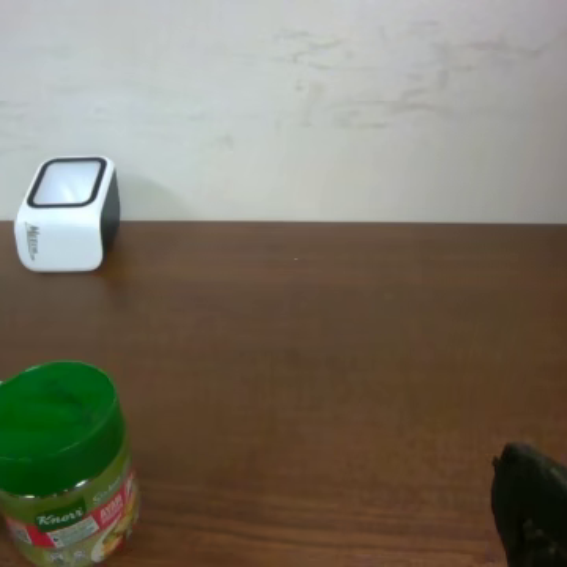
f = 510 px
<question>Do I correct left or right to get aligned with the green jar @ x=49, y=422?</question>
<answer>Left.</answer>
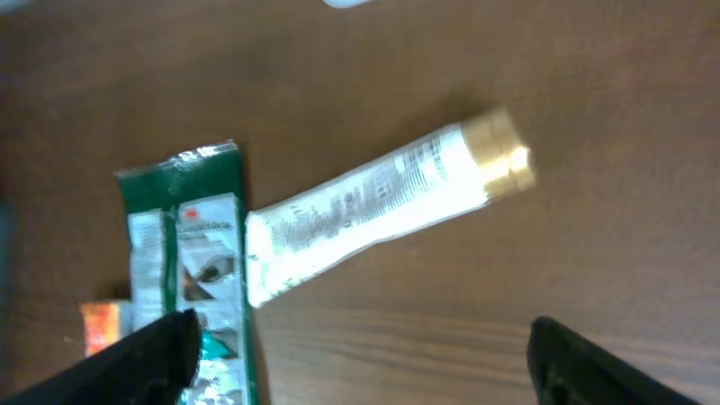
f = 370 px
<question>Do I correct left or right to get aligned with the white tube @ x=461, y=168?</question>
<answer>Right.</answer>
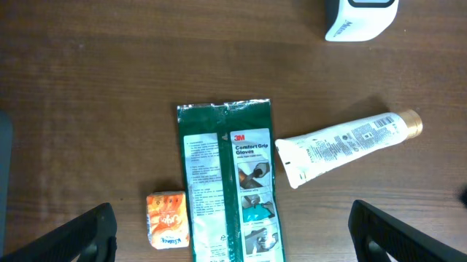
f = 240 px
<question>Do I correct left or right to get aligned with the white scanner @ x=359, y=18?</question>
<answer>Right.</answer>
